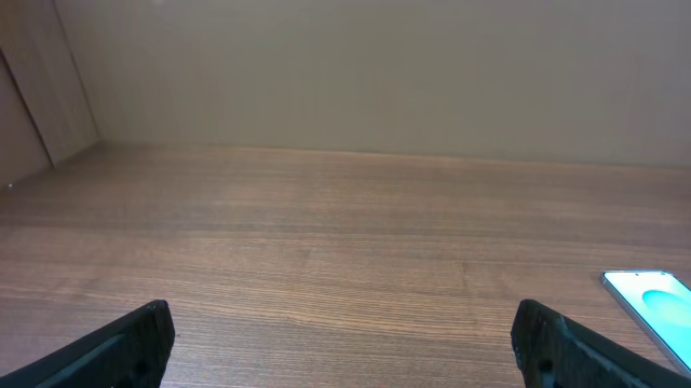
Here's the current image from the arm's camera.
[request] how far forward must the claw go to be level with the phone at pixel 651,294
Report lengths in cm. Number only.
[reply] 18.3
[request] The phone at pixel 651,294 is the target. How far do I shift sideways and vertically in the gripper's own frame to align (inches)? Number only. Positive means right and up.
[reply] [11.4, -6.2]
